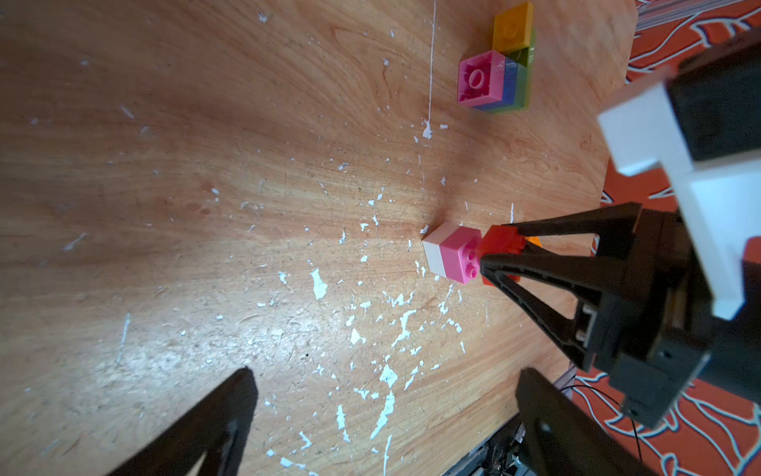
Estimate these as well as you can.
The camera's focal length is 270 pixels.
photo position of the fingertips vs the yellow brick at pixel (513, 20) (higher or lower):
Lower.
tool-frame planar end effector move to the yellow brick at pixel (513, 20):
Right by 11.5 centimeters; up by 13.7 centimeters.
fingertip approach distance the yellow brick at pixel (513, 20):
22.7 centimeters.
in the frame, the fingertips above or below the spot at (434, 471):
Above.
